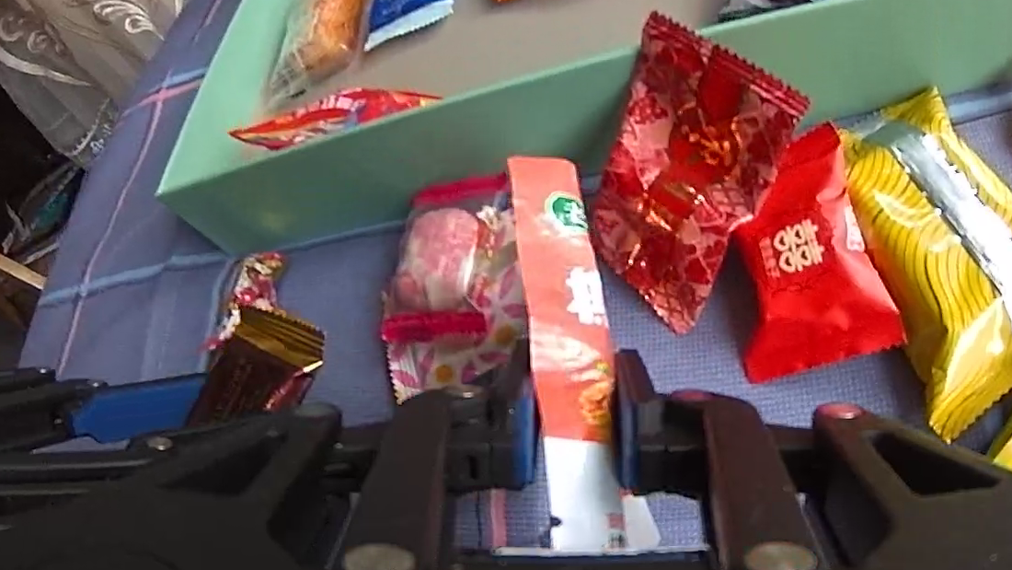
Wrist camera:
**Let me know whether the red patterned packet at pixel <690, 160> exceeds 1.9 cm in width. Answer yes or no.**
Yes.

**What's the spatial distance between the long orange-red stick packet at pixel <566, 315> and the red patterned packet at pixel <690, 160>? Answer in cm.**
8.6 cm.

